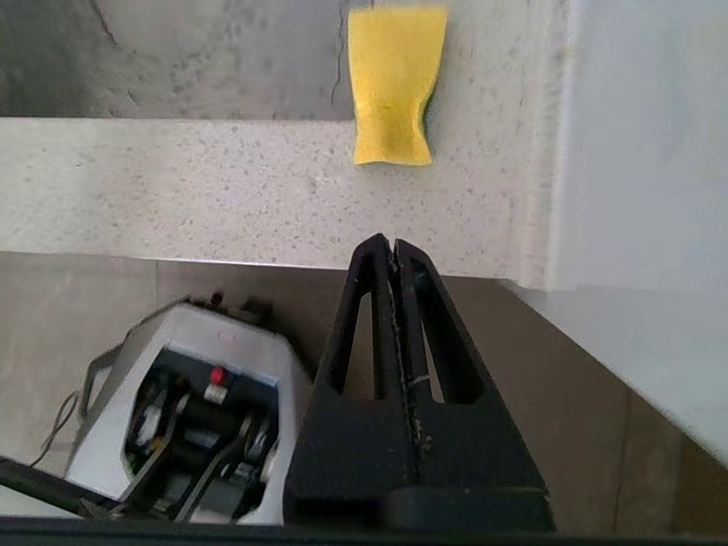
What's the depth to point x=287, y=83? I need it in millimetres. 516 mm
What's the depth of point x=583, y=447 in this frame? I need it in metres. 1.228 m
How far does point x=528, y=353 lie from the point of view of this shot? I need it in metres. 1.239 m
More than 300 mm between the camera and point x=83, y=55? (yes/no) yes
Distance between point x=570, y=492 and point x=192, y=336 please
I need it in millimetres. 1011 mm
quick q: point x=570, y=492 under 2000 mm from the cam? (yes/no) yes
